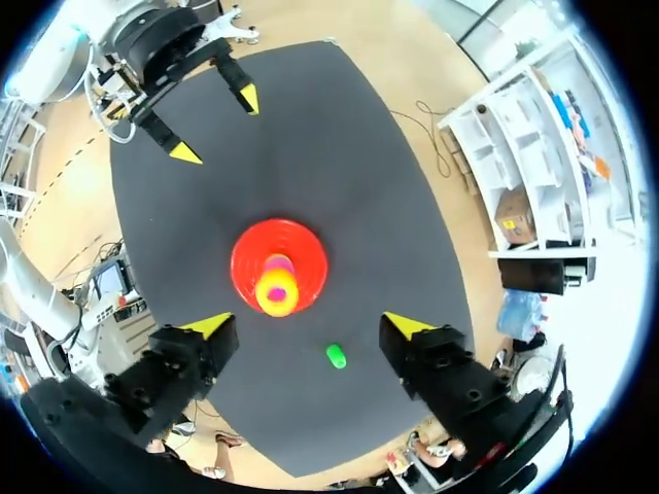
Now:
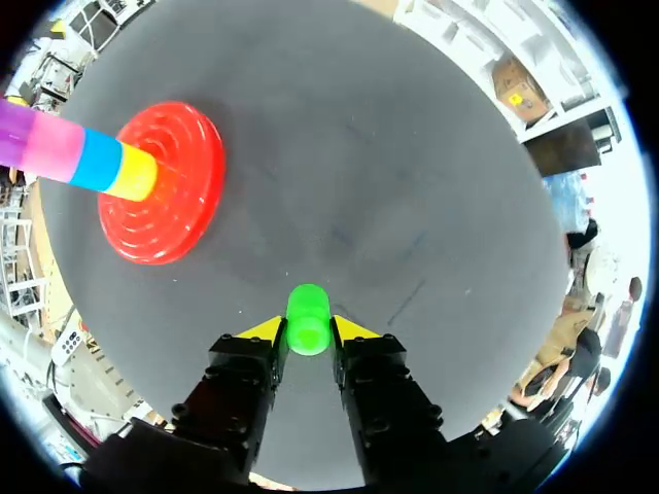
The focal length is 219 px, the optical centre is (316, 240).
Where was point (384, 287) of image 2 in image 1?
[369, 351]
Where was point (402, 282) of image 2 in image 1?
[377, 351]
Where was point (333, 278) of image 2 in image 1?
[352, 342]
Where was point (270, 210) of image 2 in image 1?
[339, 309]
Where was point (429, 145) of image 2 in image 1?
[414, 297]
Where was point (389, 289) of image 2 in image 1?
[371, 352]
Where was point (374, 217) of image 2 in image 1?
[377, 323]
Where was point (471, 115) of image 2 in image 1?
[445, 282]
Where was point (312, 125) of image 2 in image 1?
[371, 276]
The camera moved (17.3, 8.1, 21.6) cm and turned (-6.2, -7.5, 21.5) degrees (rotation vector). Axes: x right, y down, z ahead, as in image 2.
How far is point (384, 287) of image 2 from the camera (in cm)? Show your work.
In image 1: (369, 351)
Lens distortion: too large to triangulate
Estimated depth ≈ 19.3 cm
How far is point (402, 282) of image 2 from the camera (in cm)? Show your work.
In image 1: (377, 351)
Lens distortion: too large to triangulate
Estimated depth ≈ 19.3 cm
